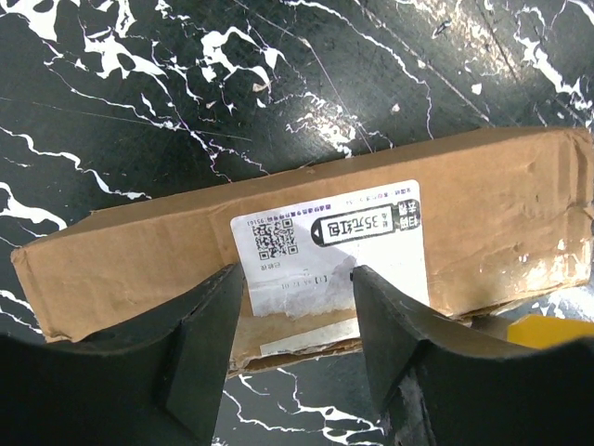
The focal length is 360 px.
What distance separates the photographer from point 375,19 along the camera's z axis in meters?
0.191

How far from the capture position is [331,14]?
0.189m

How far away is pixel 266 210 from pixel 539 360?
10.7 centimetres

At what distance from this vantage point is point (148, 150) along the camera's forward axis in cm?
19.6

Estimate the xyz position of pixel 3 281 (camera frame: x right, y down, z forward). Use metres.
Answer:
(-0.169, 0.031, 0.205)

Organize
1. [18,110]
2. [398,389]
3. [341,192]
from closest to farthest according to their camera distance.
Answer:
[398,389] < [341,192] < [18,110]

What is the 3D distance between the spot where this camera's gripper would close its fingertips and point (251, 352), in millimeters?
40

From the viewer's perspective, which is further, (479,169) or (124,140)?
(124,140)

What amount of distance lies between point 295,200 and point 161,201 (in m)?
0.083

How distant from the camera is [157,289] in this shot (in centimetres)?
14.4

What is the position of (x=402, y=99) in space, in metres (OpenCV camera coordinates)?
(0.059, -0.071, 0.203)

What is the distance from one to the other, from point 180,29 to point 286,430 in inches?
10.12

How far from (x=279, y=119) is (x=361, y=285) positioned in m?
0.109

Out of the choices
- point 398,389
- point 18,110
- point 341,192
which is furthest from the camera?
point 18,110

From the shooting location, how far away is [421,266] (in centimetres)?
15.0

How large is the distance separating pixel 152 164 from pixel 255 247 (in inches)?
3.69

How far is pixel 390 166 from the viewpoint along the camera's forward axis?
0.138 m

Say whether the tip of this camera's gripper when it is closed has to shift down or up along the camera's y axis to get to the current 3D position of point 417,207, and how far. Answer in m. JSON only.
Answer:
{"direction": "up", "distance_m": 0.027}

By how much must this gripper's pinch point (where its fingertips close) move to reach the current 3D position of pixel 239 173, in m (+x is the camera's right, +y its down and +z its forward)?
(-0.031, -0.049, 0.055)

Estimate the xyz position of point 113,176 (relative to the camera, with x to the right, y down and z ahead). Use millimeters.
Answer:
(-101, -28, 197)

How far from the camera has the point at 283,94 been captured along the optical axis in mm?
196

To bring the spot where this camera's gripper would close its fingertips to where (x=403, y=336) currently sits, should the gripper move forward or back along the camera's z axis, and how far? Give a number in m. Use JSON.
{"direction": "back", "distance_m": 0.065}

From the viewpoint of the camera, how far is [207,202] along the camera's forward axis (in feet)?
0.484

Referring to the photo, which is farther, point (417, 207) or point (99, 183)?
point (99, 183)

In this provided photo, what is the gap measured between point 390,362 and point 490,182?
90mm

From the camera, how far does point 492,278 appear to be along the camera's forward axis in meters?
0.154

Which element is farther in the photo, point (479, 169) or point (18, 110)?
point (18, 110)
